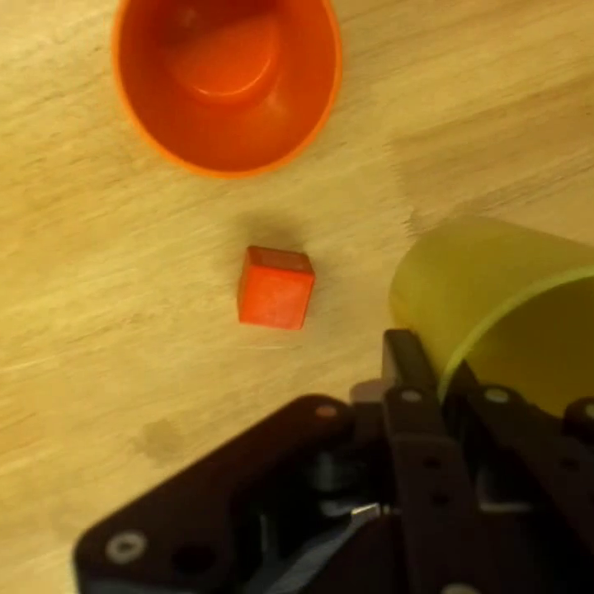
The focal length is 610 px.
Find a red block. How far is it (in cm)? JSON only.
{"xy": [274, 290], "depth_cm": 33.4}
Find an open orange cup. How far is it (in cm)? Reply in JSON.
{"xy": [237, 115], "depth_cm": 28.4}
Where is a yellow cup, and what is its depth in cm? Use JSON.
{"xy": [484, 273], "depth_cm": 15.4}
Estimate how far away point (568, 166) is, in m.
0.36
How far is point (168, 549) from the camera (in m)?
0.09
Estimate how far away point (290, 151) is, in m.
0.23
